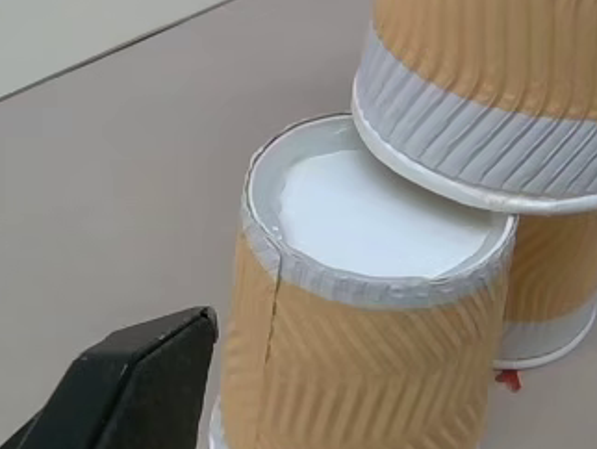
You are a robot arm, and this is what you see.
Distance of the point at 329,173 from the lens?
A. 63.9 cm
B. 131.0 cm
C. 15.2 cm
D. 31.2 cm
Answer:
C
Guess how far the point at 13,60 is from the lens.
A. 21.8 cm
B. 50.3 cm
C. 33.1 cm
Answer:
C
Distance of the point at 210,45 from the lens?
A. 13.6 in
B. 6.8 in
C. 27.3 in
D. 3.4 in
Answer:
A
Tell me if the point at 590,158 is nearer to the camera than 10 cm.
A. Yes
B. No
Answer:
B
